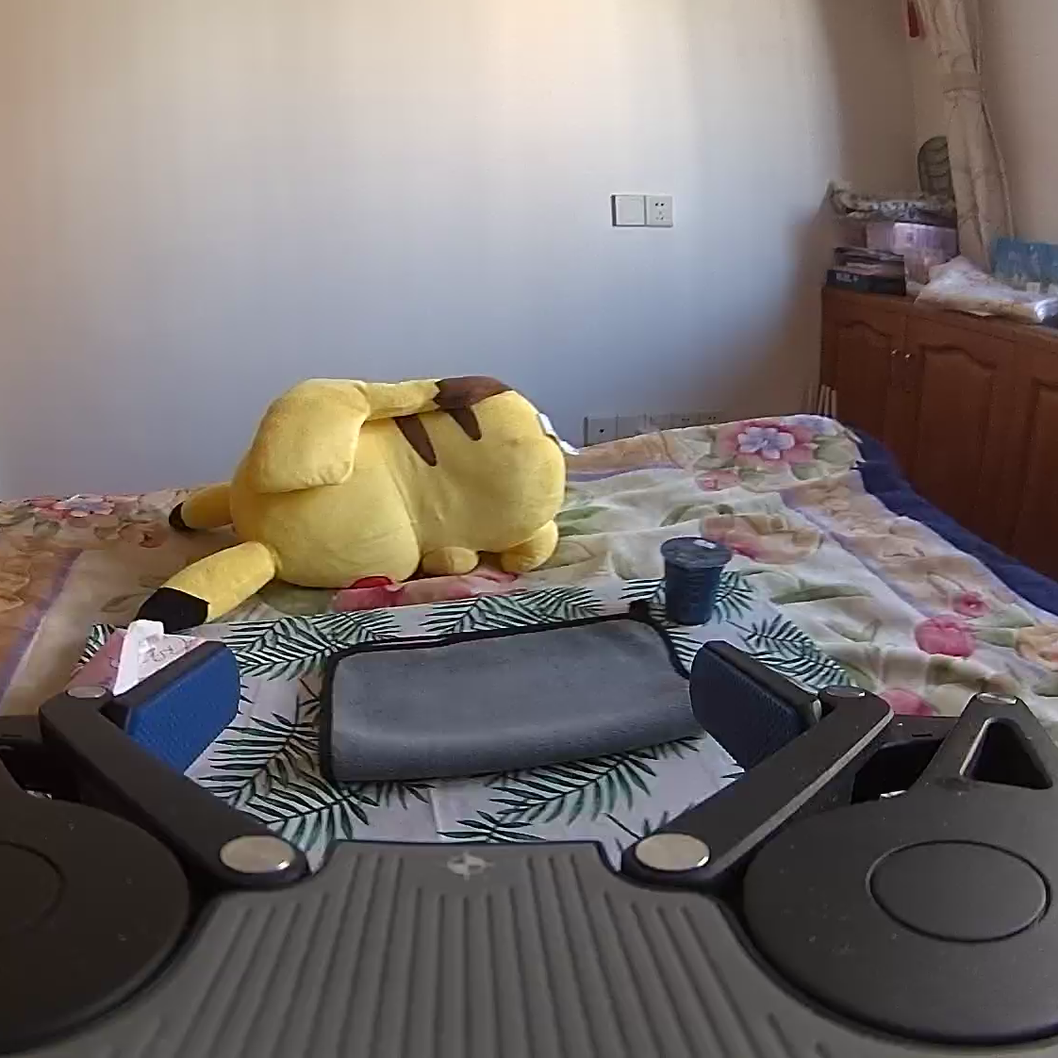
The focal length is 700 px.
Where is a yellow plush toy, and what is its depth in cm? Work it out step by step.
Pixel: (388, 484)
Edges: (327, 378), (360, 585)
Size in pixels = sqrt((360 - 327)^2 + (585 - 378)^2) = 210 px
True size: about 22.9 cm
Distance from the camera = focal length * true size / size in pixels = 700 * 22.9 / 210 = 76.3 cm
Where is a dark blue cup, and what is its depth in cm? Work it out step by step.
Pixel: (692, 578)
Edges: (696, 537), (696, 625)
Size in pixels = 625 - 537 = 88 px
True size: about 8.3 cm
Distance from the camera = focal length * true size / size in pixels = 700 * 8.3 / 88 = 66.0 cm
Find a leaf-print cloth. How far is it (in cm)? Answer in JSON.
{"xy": [539, 804], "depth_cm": 42.1}
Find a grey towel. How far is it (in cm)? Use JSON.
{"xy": [506, 701], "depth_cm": 51.5}
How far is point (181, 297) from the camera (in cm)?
158.3
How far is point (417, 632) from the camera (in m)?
0.633
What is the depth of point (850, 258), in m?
1.677
